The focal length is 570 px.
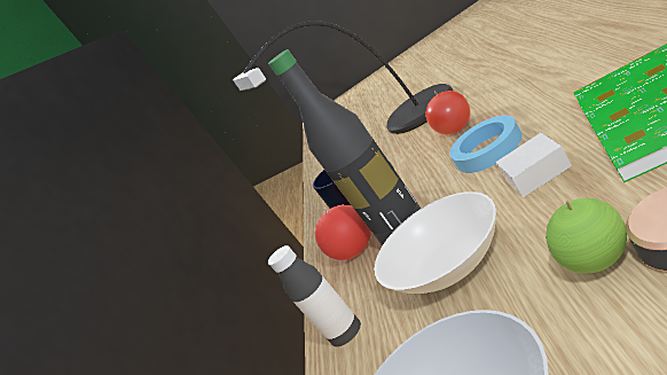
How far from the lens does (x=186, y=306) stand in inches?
42.52

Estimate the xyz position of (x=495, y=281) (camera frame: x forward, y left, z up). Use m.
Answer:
(0.607, -0.176, -0.102)

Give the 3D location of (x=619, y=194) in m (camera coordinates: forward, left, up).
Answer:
(0.595, -0.308, -0.007)

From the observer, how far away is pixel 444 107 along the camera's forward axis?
956mm

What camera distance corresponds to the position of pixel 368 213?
0.758 metres

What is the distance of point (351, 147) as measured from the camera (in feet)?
2.357

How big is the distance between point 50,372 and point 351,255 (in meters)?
0.404

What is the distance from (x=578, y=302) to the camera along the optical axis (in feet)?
1.674

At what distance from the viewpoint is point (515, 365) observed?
474 millimetres

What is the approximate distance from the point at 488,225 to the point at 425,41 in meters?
1.095

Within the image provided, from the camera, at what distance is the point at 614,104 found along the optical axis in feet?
2.315

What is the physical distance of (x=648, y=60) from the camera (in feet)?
2.442

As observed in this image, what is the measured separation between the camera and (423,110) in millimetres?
1135

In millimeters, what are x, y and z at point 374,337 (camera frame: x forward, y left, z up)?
(663, -48, -176)
